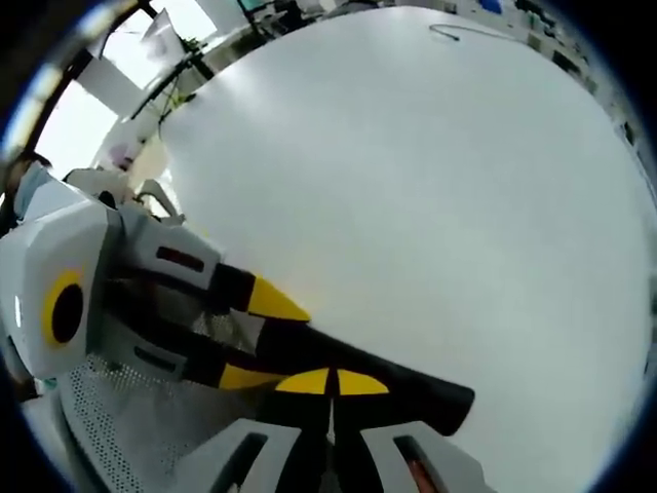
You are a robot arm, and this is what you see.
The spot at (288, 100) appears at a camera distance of 224 mm.
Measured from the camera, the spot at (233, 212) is 192 mm away.
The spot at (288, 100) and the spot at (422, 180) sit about 211 mm from each other.
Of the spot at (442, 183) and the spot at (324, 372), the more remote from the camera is the spot at (442, 183).
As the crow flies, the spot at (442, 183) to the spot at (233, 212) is 189 mm.
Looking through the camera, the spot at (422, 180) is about 152 mm away.
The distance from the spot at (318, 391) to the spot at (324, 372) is 22 mm.
